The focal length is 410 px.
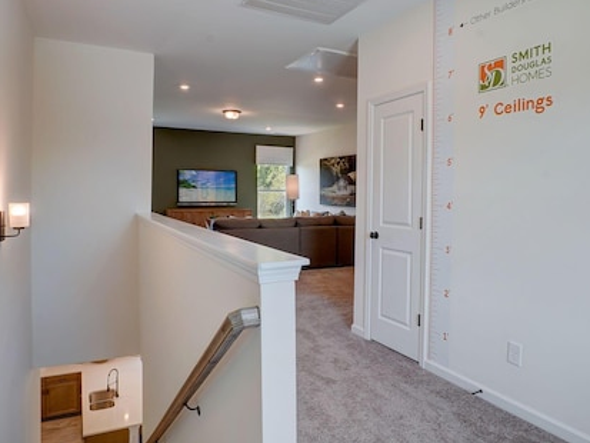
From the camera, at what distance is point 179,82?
5.25 m

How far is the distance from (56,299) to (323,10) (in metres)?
3.52

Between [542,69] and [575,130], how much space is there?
1.32 feet

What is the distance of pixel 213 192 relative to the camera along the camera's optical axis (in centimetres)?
959

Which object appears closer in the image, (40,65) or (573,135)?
(573,135)

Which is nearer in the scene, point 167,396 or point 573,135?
point 573,135

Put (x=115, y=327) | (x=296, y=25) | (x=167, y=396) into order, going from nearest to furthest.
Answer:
(x=167, y=396) → (x=296, y=25) → (x=115, y=327)

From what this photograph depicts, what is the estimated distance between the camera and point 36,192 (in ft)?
12.2

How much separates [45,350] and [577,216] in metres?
4.39

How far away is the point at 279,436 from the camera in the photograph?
1.40 m

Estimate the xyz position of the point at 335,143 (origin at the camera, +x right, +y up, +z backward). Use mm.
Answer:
(879, 1739, -8984)

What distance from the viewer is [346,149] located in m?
8.61

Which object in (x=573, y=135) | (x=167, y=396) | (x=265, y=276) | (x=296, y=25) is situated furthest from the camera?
(x=296, y=25)

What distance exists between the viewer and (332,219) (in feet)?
23.1

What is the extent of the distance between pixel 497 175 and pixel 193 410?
2210mm

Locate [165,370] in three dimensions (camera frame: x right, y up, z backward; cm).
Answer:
(-91, -104, -290)

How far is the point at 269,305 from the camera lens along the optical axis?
1365mm

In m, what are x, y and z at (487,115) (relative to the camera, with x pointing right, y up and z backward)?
(1.21, 0.67, -2.55)

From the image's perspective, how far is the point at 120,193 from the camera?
4083mm

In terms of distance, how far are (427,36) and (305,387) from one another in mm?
2606

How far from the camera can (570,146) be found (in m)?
2.13

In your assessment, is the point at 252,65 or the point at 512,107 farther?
the point at 252,65

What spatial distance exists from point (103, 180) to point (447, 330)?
3360 millimetres
